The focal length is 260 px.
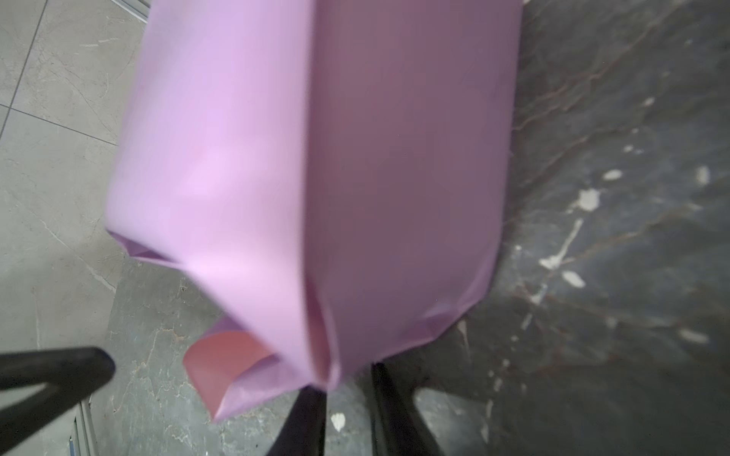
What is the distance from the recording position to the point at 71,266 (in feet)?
1.54

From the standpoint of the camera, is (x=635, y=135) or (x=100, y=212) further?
(x=100, y=212)

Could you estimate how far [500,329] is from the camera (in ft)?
0.25

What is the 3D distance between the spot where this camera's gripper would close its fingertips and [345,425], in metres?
0.03

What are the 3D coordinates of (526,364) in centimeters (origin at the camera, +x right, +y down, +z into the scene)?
(4.9, 3.5, 7.0)

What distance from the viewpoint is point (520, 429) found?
69 millimetres

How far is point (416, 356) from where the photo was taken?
0.297 ft

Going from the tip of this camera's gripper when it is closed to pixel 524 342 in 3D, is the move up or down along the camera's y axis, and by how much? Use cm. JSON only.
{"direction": "up", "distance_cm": 2.0}

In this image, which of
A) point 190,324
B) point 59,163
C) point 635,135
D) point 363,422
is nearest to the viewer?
point 635,135

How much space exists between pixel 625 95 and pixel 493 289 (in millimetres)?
60

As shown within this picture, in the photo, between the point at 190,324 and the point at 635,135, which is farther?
the point at 190,324

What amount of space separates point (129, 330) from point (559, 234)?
0.46 m

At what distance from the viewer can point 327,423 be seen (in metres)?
0.11

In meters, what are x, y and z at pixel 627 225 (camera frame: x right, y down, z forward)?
(0.069, -0.001, 0.063)

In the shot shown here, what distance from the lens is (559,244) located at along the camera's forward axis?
0.07 m

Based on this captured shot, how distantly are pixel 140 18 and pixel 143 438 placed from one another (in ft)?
2.38

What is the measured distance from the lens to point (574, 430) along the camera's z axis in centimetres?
6.2

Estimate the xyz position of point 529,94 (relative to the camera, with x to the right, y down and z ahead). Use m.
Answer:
(0.058, -0.041, 0.083)

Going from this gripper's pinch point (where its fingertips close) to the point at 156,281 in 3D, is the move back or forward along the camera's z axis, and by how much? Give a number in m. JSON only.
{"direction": "forward", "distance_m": 0.210}

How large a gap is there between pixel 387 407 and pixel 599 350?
5.6 centimetres

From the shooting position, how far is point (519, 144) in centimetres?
8.2

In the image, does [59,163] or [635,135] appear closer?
[635,135]

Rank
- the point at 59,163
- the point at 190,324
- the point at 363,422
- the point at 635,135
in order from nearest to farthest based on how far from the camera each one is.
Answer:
1. the point at 635,135
2. the point at 363,422
3. the point at 190,324
4. the point at 59,163

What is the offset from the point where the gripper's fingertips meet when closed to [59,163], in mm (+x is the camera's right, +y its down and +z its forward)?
(-522, -161, 365)

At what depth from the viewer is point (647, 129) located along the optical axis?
0.06 meters

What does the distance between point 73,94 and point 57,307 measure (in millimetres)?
369
